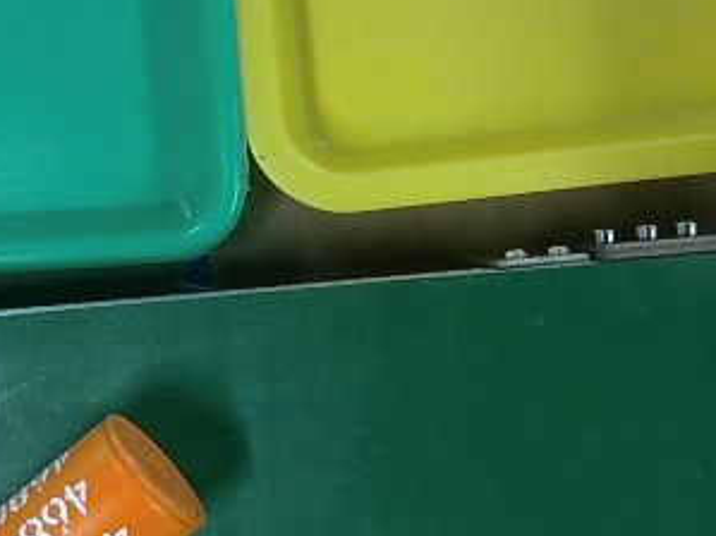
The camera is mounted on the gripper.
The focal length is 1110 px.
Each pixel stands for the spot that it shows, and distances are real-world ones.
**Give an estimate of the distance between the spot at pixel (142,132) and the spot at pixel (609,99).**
approximately 17.9 cm

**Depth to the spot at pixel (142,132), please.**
approximately 41.9 cm

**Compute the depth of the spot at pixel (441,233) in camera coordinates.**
approximately 44.0 cm

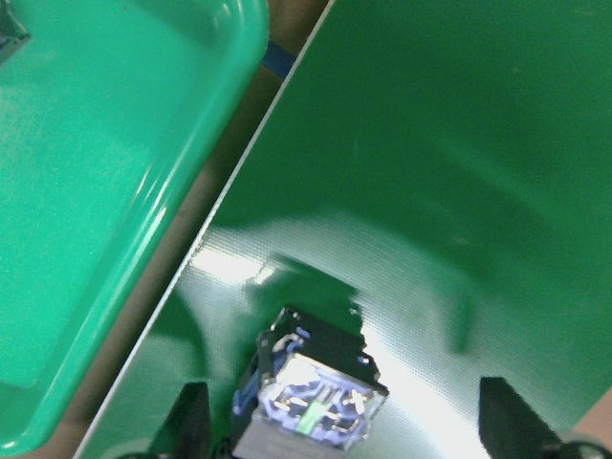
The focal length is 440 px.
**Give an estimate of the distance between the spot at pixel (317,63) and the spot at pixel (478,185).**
approximately 6.0 cm

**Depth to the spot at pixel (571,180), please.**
approximately 13.5 cm

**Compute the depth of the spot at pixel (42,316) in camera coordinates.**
approximately 21.4 cm

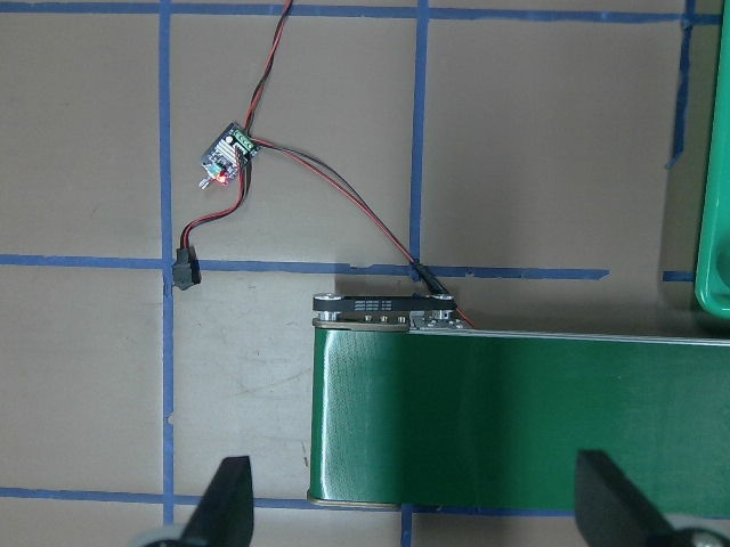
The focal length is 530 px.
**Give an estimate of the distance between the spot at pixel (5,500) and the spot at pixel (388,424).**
approximately 41.3 cm

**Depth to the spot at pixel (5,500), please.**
approximately 53.8 cm

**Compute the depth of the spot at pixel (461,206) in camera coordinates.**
approximately 50.2 cm

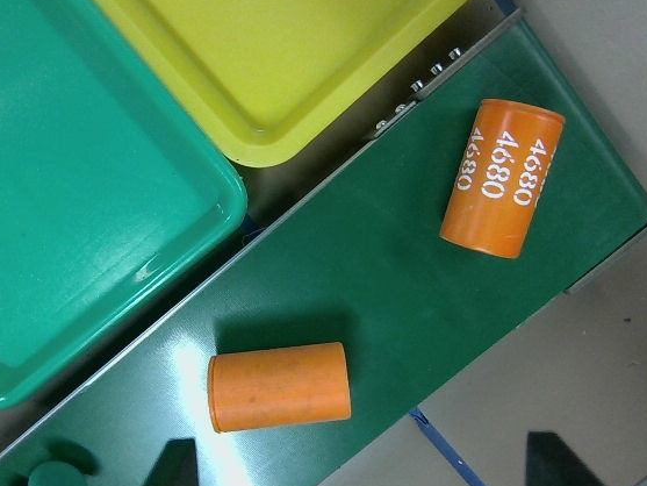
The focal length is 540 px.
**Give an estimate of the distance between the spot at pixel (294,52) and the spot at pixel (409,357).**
approximately 21.7 cm

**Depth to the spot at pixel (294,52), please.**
approximately 37.0 cm

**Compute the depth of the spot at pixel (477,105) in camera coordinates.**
approximately 32.1 cm

